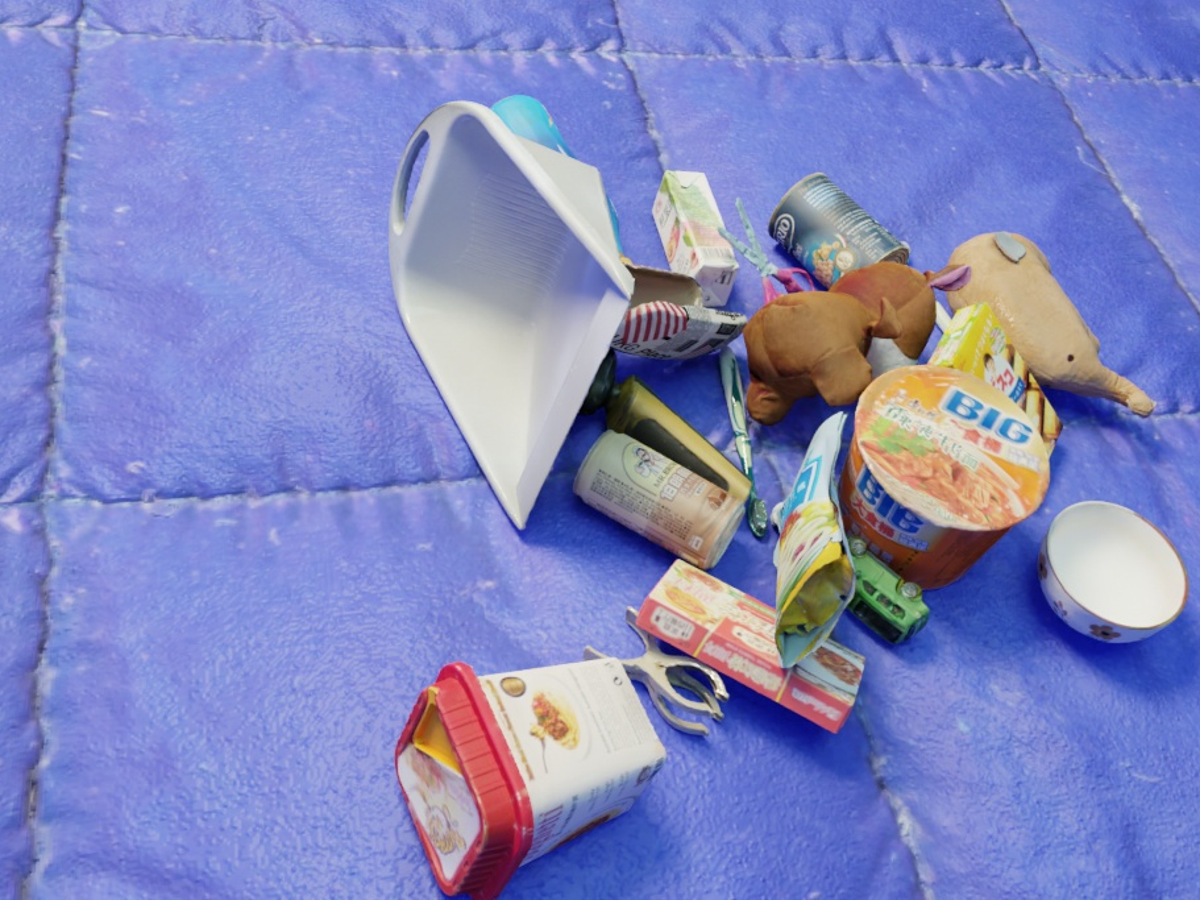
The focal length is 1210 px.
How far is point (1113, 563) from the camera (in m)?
0.896
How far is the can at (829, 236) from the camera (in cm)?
109.1
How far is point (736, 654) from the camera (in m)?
0.810
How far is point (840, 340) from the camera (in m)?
0.917
